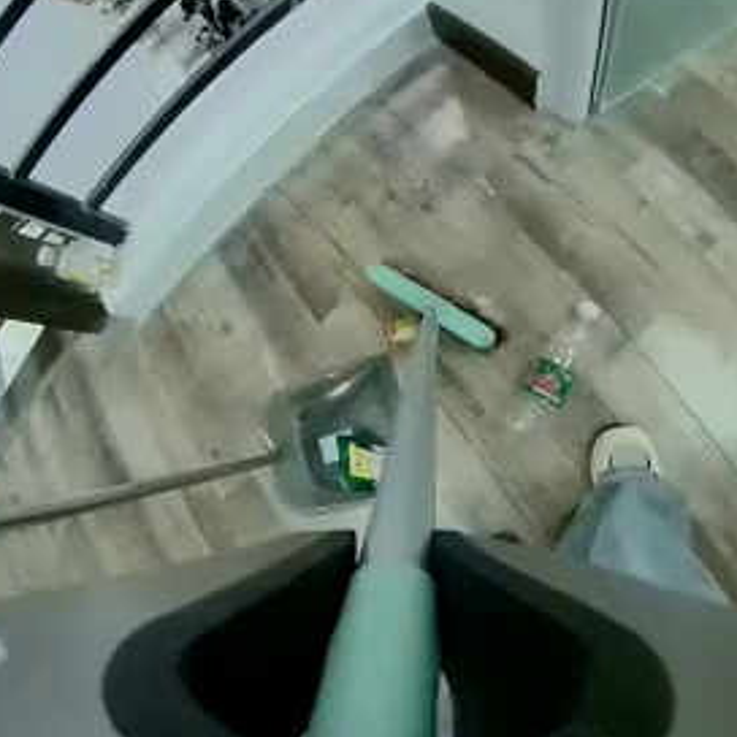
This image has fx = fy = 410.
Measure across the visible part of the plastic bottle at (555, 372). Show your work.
Actual size ≈ 25.6 cm
Edge pixels: (523, 431), (594, 303)
Apparent size = sqrt((594 - 523)^2 + (431 - 303)^2) = 146 px
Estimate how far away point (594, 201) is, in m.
0.70
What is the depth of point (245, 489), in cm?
82.4
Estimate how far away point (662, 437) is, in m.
0.62
